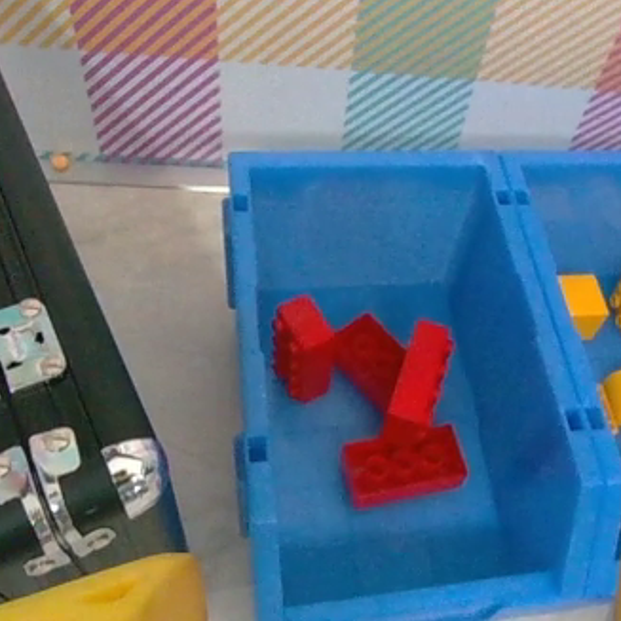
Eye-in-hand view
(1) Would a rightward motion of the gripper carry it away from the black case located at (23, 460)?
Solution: Yep
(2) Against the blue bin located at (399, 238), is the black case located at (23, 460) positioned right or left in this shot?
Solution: Left
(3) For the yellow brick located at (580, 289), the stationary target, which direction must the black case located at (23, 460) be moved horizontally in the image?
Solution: Right
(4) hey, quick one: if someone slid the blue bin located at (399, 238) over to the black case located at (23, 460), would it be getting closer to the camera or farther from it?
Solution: Closer
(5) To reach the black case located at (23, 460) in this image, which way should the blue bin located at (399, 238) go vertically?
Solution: Down
